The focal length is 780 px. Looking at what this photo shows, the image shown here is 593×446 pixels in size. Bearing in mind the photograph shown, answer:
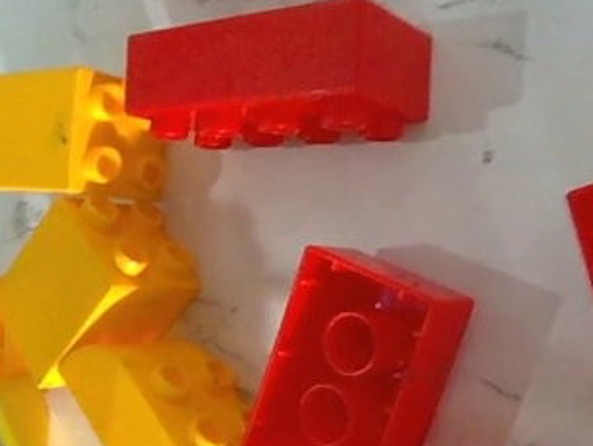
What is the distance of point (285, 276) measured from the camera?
0.625 feet

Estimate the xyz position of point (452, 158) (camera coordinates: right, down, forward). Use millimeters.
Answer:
(34, -14, 168)

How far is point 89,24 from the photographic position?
0.782ft

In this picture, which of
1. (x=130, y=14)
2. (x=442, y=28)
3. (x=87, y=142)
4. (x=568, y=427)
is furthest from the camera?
(x=130, y=14)

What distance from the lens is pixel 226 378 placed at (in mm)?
193

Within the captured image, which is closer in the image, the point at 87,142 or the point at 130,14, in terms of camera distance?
the point at 87,142

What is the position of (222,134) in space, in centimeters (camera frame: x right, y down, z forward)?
(-1.7, -2.0, 17.5)

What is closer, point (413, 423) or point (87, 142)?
point (413, 423)

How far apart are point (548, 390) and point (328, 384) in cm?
4.4

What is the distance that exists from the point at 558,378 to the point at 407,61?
71 millimetres

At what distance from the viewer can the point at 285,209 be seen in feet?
0.629

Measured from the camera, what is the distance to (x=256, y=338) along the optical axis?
0.638 feet

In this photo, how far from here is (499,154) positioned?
162 mm

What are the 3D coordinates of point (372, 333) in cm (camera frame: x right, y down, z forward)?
(1.5, 2.2, 15.2)

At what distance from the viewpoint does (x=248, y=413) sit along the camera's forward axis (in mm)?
187

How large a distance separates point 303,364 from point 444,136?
0.190ft

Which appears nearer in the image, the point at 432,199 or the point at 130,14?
the point at 432,199

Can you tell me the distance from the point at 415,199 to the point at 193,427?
7.0cm

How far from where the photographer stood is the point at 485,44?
16.6 cm

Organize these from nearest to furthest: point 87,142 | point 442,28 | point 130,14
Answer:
point 442,28
point 87,142
point 130,14

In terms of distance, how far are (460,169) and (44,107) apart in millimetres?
106

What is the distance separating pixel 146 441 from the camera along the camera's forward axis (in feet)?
0.563

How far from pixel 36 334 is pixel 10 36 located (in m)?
0.117
